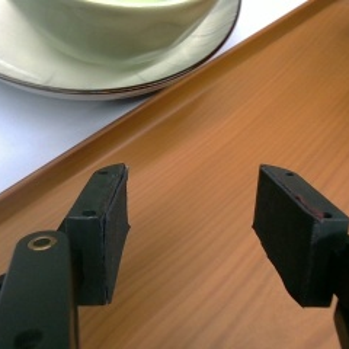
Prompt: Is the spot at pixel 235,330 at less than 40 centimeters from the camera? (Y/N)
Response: Y

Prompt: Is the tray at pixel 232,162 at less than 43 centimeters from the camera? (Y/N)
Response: Y

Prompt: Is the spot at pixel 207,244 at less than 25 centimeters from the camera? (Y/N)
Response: Y

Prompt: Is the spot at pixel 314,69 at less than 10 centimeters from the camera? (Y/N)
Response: N

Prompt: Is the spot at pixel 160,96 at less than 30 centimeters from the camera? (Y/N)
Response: Y

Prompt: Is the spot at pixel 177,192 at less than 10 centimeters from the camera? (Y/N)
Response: N

